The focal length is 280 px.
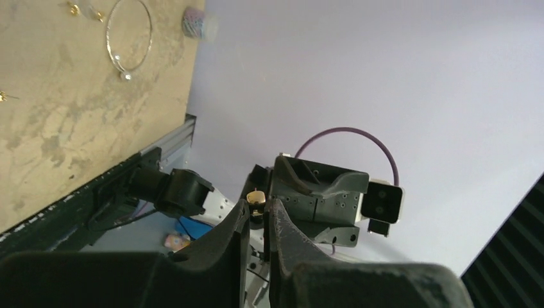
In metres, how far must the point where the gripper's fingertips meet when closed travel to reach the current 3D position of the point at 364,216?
0.209

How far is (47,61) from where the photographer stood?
11.44 inches

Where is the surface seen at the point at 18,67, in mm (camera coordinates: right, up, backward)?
(-249, 86, -264)

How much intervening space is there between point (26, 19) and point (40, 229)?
0.822ft

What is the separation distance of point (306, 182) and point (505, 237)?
2882mm

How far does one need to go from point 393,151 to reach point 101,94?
2.195 ft

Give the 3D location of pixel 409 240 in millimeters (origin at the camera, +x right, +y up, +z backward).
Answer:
(405, -254, -832)

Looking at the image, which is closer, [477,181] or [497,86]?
[497,86]

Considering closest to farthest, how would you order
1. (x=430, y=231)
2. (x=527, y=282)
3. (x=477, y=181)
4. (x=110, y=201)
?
1. (x=110, y=201)
2. (x=477, y=181)
3. (x=430, y=231)
4. (x=527, y=282)

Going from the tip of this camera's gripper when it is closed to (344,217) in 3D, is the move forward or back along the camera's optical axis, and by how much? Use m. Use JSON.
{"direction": "forward", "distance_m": 0.145}

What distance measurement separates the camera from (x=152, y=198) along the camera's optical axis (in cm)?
50.9

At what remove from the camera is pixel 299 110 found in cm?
73.7

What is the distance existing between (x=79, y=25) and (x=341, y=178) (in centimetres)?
34.0

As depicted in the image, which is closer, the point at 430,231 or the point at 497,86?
the point at 497,86

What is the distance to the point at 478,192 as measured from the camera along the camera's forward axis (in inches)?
29.27

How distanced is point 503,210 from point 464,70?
0.410 metres

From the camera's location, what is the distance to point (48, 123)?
1.039ft

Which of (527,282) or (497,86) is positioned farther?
(527,282)

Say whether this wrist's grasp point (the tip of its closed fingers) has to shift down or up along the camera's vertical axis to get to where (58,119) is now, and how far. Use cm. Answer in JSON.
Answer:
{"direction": "up", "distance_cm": 7.0}

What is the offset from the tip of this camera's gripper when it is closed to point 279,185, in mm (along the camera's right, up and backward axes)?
(11, -3, -115)

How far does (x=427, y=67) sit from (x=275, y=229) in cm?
70.7

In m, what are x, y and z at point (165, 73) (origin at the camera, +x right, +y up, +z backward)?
(-0.221, 0.165, -0.546)

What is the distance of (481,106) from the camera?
66.6 cm

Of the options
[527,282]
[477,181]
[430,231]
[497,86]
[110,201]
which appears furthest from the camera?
[527,282]

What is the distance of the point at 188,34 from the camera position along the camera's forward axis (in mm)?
566

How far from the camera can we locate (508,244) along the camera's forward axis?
2.243 m

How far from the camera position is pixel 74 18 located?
1.001 feet
